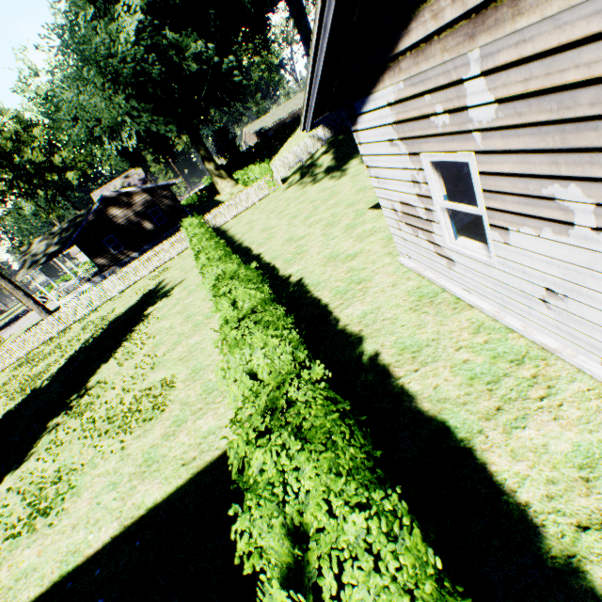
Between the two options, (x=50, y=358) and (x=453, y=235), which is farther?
(x=50, y=358)

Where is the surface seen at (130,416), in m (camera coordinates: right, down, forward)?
(-4.45, 3.00, 7.84)

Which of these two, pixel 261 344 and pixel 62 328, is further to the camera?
pixel 62 328

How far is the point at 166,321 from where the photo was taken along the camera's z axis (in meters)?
12.6

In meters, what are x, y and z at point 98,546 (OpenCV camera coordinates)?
(-3.45, 4.18, 5.12)

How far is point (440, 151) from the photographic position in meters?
3.85

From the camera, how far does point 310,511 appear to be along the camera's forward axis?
2195 mm

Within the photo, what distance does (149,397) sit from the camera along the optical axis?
8.16 metres

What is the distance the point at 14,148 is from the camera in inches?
1535

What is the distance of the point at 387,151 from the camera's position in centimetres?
509

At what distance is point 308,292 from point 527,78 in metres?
6.49

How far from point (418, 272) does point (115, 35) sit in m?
31.5

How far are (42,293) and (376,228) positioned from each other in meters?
59.3

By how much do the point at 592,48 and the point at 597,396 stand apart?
3.36 meters

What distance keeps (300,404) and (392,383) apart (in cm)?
234

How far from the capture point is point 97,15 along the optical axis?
27000 mm

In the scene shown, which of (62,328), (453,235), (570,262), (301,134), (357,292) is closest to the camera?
(570,262)

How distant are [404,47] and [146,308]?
15793 millimetres

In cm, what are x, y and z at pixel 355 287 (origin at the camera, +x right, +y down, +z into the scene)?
(135, -34, 751)

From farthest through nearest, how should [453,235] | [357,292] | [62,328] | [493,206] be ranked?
1. [62,328]
2. [357,292]
3. [453,235]
4. [493,206]

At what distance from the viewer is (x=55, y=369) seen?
15195mm

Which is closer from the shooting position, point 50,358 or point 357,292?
point 357,292

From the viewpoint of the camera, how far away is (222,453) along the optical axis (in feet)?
17.7
